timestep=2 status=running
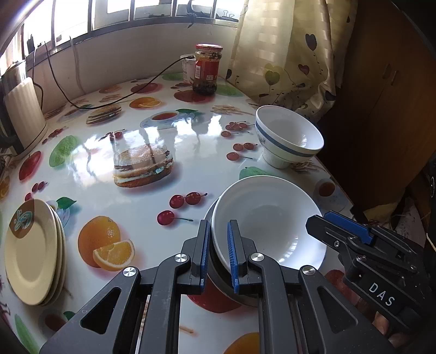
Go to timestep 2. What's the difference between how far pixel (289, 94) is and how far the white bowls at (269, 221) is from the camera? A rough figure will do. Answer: Approximately 33 centimeters.
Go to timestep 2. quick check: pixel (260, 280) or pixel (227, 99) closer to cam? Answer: Pixel (260, 280).
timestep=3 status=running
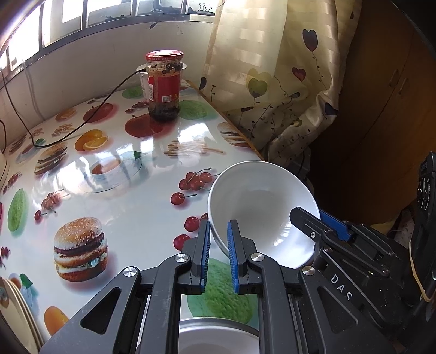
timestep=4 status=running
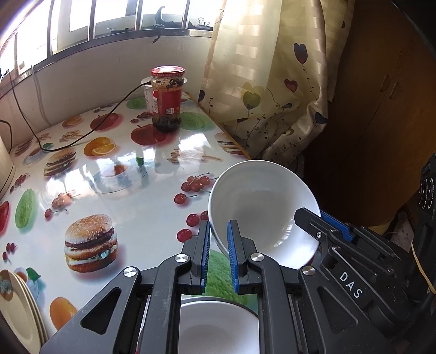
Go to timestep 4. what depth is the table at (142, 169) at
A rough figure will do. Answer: Approximately 27 centimeters.
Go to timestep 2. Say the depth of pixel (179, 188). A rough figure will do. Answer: Approximately 22 centimeters.
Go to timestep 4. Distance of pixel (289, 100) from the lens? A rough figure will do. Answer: Approximately 45 centimeters.
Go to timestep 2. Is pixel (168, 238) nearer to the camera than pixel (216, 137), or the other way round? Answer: Pixel (168, 238).
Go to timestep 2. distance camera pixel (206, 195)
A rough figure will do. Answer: Approximately 22 centimeters.
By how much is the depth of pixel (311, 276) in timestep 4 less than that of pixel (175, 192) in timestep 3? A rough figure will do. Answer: 16 centimeters.
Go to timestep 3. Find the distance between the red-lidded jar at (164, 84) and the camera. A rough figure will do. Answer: Approximately 24 centimeters.
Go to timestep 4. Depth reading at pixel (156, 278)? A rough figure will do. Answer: Approximately 6 centimeters.
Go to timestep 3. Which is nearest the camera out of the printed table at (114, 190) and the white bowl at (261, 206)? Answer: The white bowl.
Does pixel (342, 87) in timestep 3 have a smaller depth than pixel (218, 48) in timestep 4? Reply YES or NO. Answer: NO.
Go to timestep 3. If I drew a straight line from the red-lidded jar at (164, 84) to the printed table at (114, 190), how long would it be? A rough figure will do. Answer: Approximately 19 centimeters.
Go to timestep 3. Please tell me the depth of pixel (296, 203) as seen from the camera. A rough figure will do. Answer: Approximately 17 centimeters.
